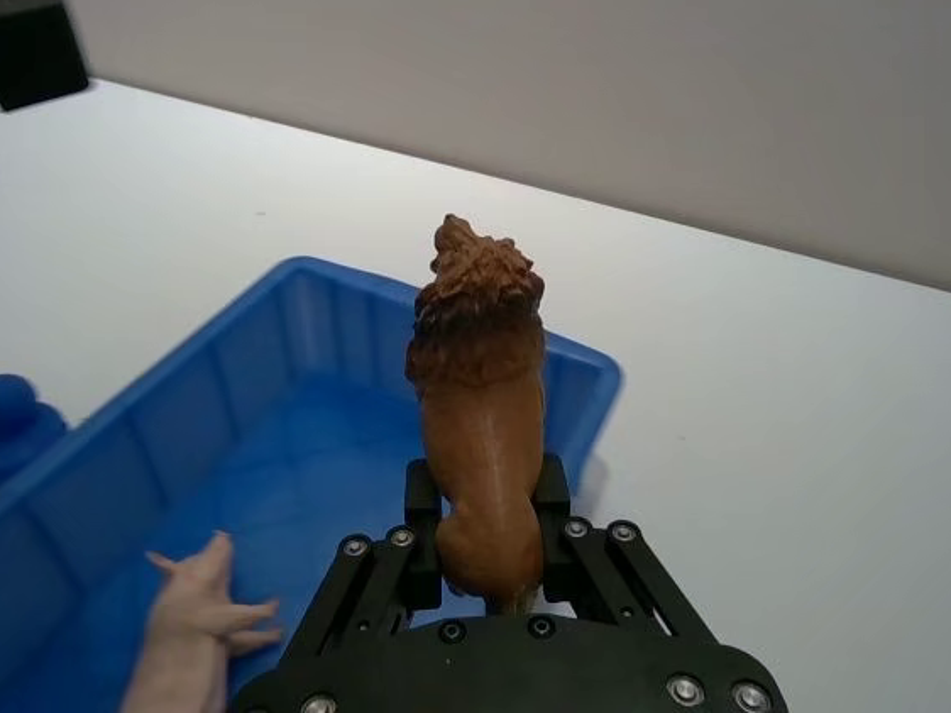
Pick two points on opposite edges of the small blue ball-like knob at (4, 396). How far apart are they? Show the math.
Actual size ~ 2.7 cm
Edge pixels: (4, 375), (4, 434)
Apparent size = 434 - 375 = 59 px
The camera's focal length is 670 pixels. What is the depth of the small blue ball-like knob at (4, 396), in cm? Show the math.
Depth = focal length * actual size / apparent size = 670 * 2.7 / 59 = 30.7 cm
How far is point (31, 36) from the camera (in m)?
0.12
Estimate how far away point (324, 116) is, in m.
0.61
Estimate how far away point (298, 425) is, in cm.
34.1
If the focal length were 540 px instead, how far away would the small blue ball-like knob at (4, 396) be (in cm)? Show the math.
Depth = focal length * actual size / apparent size = 540 * 2.7 / 59 = 24.7 cm
